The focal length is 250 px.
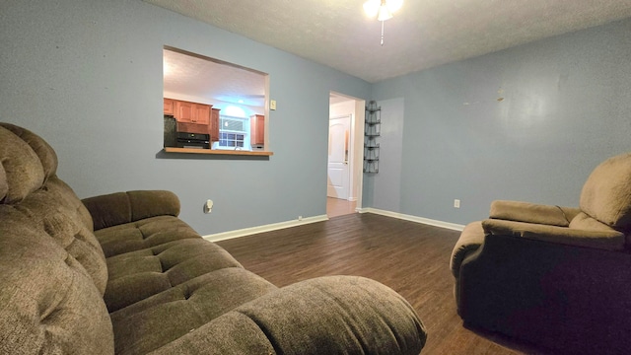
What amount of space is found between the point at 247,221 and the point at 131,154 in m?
1.37

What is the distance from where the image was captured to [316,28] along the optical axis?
2676 millimetres

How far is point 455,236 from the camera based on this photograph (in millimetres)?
3213

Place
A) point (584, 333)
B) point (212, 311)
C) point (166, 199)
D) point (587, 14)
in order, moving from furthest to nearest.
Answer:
point (587, 14) → point (166, 199) → point (584, 333) → point (212, 311)

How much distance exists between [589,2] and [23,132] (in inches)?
166

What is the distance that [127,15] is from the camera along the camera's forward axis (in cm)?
223

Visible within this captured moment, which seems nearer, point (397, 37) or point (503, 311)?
point (503, 311)

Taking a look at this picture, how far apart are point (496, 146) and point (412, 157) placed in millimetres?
1106

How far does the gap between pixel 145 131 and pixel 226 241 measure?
136 centimetres

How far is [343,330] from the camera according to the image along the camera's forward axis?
48 cm

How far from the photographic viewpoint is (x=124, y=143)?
2273 millimetres

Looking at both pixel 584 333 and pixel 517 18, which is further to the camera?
pixel 517 18

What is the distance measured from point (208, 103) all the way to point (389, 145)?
4733 mm

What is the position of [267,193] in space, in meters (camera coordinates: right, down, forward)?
(-0.62, 0.21, 3.24)

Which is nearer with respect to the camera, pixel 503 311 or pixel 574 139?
pixel 503 311

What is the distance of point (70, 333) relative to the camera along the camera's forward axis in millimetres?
372

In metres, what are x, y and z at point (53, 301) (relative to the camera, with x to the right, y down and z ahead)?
(-0.41, 0.19, 0.39)

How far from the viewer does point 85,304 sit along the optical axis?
48 centimetres

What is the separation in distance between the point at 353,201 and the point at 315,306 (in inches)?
215

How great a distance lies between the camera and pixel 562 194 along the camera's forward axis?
9.12 feet

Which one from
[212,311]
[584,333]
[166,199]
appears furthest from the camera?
[166,199]

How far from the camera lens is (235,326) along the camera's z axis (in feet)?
1.46

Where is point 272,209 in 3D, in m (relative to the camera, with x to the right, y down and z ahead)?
(-0.56, 0.42, 3.29)
